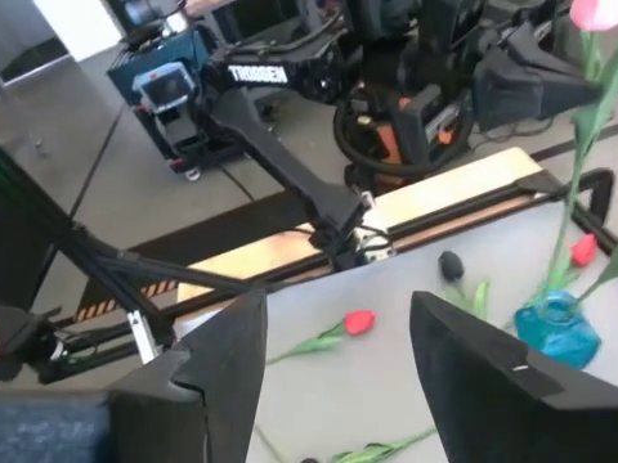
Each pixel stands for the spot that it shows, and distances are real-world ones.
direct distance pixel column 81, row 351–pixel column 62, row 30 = 476 cm.
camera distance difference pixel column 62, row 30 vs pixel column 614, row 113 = 230 cm.
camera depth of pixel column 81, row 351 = 82 cm.
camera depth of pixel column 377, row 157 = 194 cm.
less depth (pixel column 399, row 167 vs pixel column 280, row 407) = Pixel column 280, row 407.
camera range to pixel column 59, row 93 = 511 cm.
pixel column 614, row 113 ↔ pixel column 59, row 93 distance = 564 cm.
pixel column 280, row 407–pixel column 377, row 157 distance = 151 cm.
